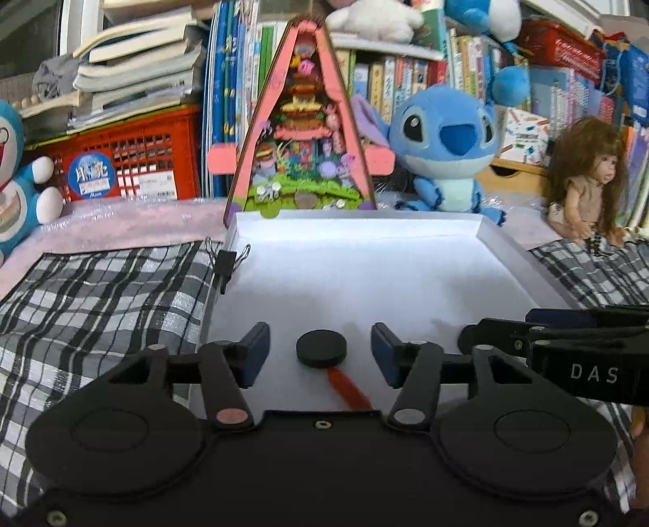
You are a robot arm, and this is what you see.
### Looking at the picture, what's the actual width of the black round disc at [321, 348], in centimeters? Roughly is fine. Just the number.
3

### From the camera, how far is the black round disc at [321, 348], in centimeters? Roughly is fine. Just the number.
19

